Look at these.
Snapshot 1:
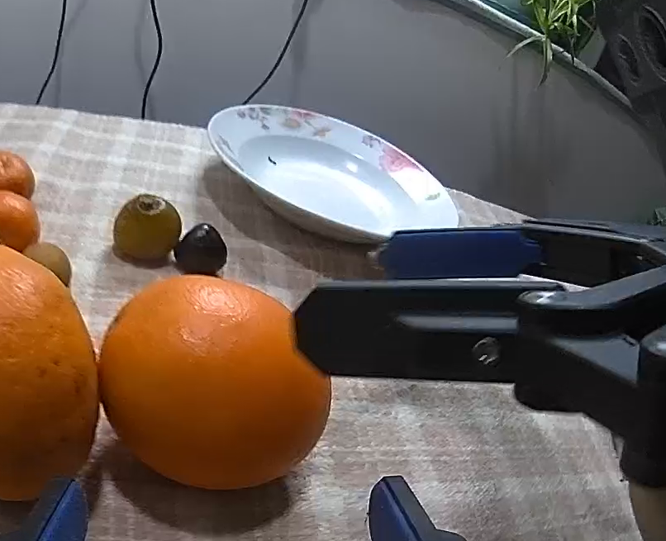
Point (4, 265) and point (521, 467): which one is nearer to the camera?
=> Point (4, 265)
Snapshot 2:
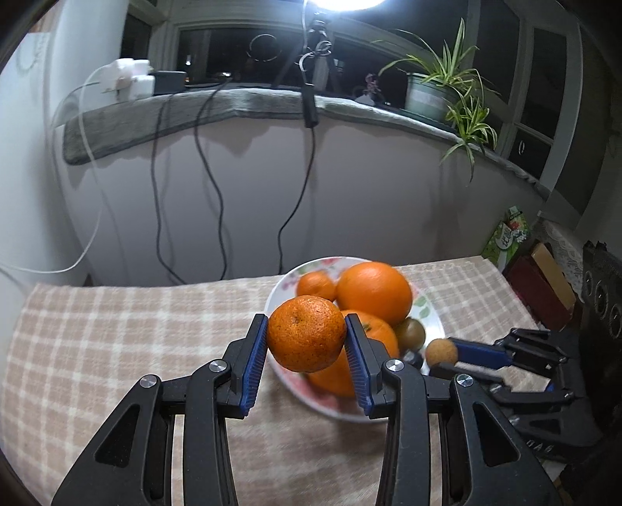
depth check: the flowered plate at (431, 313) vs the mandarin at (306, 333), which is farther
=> The flowered plate
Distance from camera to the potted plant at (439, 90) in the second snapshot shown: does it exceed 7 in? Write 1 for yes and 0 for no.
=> 1
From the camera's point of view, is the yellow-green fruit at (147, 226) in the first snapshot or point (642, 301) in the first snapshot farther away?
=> The yellow-green fruit at (147, 226) in the first snapshot
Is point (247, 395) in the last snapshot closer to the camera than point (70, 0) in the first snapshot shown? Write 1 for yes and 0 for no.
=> 1
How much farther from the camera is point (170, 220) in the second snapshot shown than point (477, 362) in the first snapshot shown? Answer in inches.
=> 11.2 in
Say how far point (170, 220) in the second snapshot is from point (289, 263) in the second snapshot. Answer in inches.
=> 10.2 in
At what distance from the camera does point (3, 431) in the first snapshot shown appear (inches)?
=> 3.7 in
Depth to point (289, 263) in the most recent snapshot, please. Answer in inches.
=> 20.1 in
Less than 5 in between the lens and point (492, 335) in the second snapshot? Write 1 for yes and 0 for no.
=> 0
